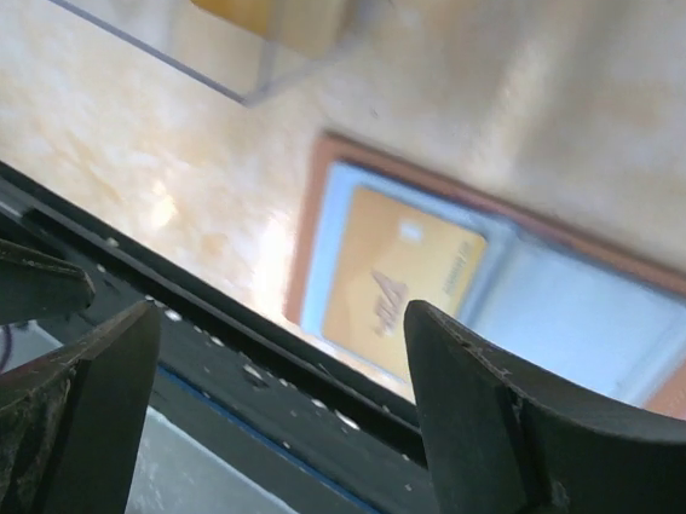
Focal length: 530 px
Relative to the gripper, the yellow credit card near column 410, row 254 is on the right.
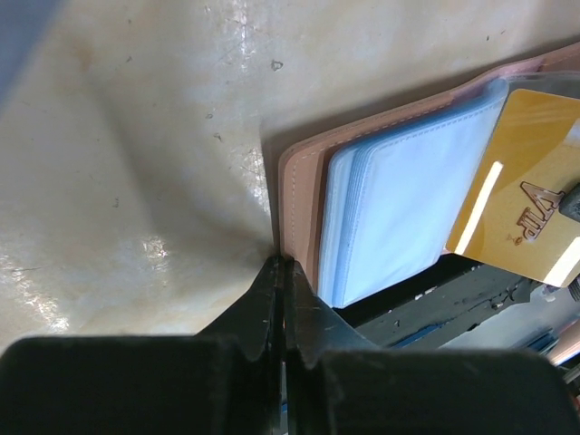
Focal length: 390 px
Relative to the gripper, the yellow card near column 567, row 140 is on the right.
